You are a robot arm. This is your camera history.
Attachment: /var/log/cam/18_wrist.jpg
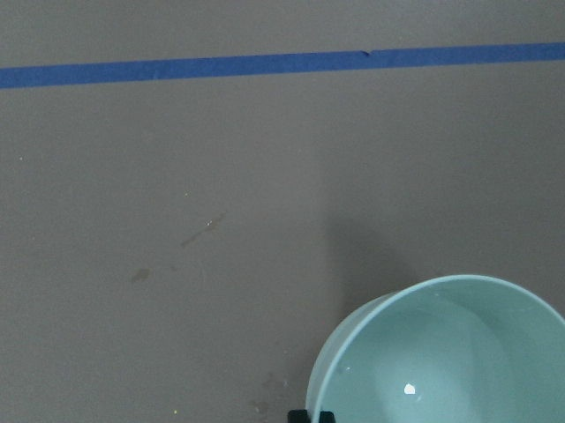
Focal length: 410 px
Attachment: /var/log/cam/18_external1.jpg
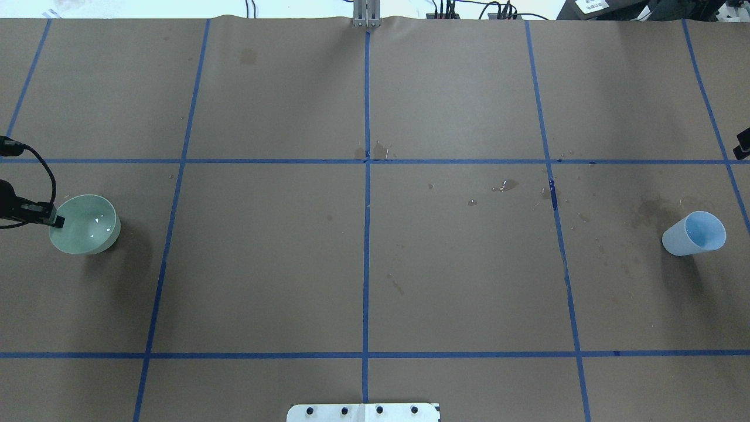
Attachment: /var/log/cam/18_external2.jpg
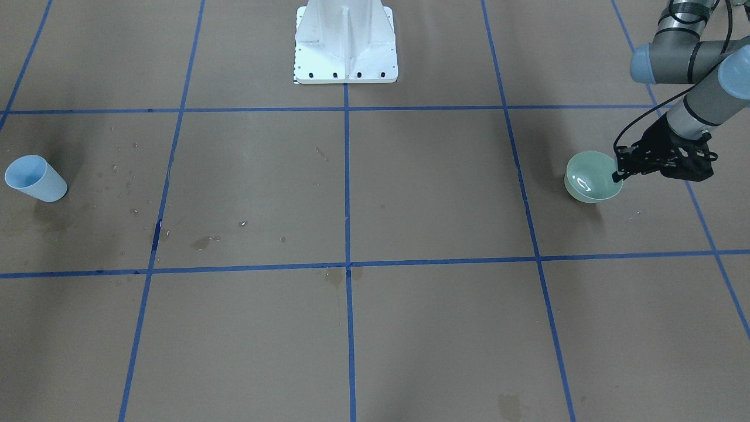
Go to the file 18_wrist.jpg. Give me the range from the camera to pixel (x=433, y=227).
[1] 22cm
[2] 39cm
1
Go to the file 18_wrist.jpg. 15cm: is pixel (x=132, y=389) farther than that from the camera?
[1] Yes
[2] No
1
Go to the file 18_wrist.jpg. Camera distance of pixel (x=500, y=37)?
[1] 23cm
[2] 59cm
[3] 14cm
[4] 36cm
1
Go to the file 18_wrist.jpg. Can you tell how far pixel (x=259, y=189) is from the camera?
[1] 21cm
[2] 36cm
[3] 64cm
1
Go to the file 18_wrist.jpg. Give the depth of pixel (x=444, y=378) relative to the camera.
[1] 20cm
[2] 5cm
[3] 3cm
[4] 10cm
1
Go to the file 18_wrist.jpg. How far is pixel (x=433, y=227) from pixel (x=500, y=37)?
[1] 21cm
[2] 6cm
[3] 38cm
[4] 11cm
4
